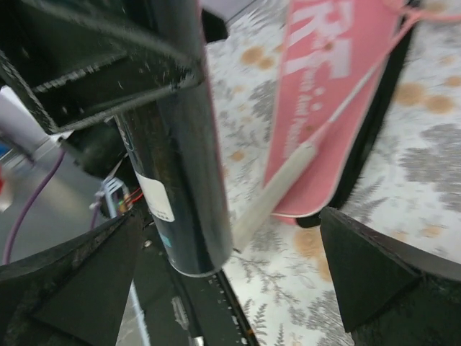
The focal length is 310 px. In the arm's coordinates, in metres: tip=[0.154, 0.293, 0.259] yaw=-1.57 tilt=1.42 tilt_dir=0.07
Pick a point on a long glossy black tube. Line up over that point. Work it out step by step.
Long glossy black tube: pixel (169, 131)
Going straight down, the gripper lands at: (326, 296)
Gap right in the image ≈ -0.040 m
Gap up in the image ≈ 0.060 m
Image right, in the arm's axes = (cos(yaw), sin(yaw)) = (cos(-1.57), sin(-1.57)) = (0.001, -1.000)
Image up, in the arm's axes = (-sin(yaw), cos(yaw)) = (1.000, 0.001)
Move = gap right × image right + gap up × image up = -0.040 × (0.001, -1.000) + 0.060 × (1.000, 0.001) = (0.060, 0.040) m
New position = tip + move = (0.154, 0.293) + (0.060, 0.040) = (0.214, 0.333) m
Distance to move = √(0.060² + 0.040²) = 0.072 m
Lined up already (within 0.02 m)? 0.072 ≥ 0.02, so no
